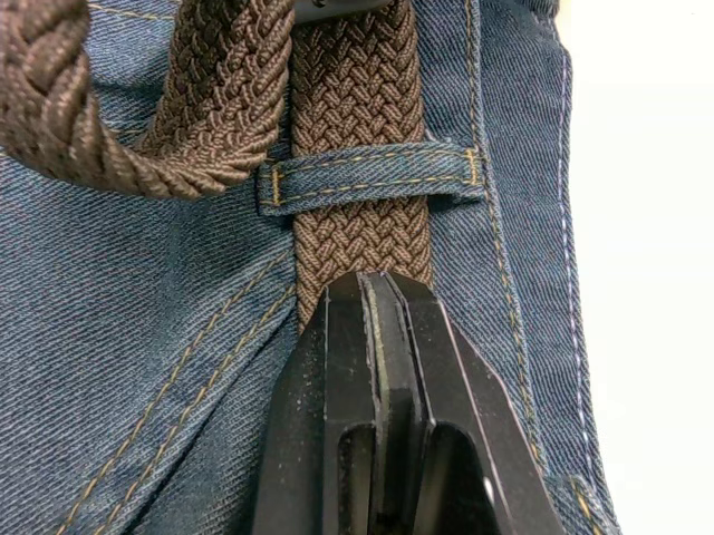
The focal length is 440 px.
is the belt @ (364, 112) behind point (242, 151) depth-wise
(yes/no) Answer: Yes.
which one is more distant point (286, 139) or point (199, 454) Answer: Point (286, 139).
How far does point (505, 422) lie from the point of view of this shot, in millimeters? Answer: 57 millimetres.
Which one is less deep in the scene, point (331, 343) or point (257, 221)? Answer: Point (331, 343).
